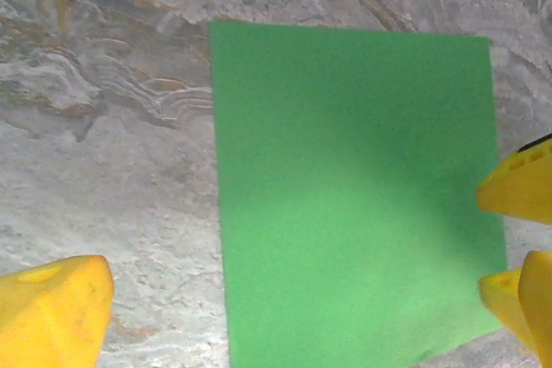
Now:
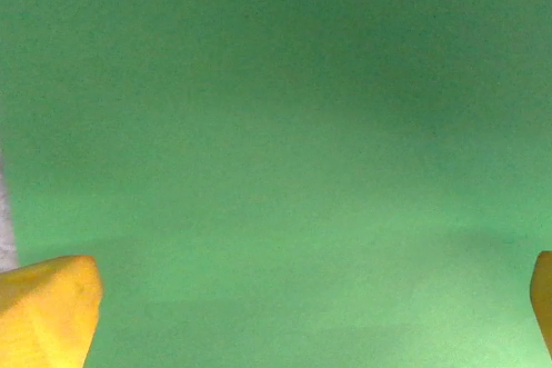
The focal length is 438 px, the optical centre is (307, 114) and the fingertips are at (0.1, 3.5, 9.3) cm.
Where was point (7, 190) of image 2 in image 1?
[220, 217]
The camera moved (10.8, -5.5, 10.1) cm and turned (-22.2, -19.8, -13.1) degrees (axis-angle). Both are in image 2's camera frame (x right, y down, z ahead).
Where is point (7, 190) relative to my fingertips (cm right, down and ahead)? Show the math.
Match in image 1: (220, 217)
Lens distortion: small
With the camera's turn undone = (220, 217) rotated by (22.2, 19.8, 13.1) degrees = (373, 40)
Parallax in x = 373 − 7 = 366 px
Pixels from centre = 373 − 307 = 66 px
Depth = (focal length × move right − pixels from centre × move ahead) / parallax = (438 × 10.8 − 66 × 10.1) / 366 = (4730.4 − 666.6) / 366 = 4063.8 / 366 = 11.1 cm
Right of the camera = (x − centre x) × depth / focal length = (7 − 307) × 11.1 / 438 = -7.6 cm
Down from the camera = (y − centre y) × depth / focal length = (190 − 114) × 11.1 / 438 = 1.9 cm
From the fingertips = (right, down, depth) − fingertips = (-7.6, 1.9, 11.1) − (0.1, 3.5, 9.3) = (-7.7, -1.6, 1.8) cm
Between the fingers? no
